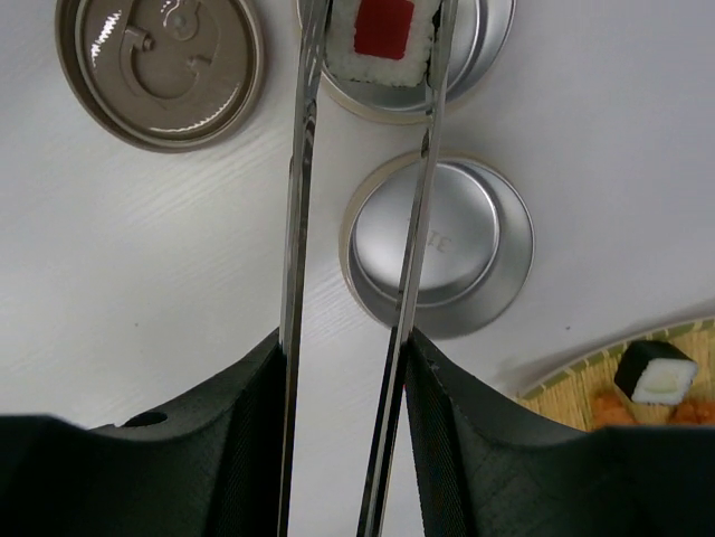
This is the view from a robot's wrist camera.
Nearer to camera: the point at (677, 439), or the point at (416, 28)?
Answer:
The point at (677, 439)
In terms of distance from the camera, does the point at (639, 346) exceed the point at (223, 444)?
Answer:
Yes
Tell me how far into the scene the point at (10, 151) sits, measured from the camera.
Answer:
Roughly 27.4 cm
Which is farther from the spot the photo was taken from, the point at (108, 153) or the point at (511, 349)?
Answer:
The point at (511, 349)
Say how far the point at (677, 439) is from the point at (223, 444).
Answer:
Roughly 6.4 cm
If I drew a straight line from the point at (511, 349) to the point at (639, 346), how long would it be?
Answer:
Roughly 9.0 cm
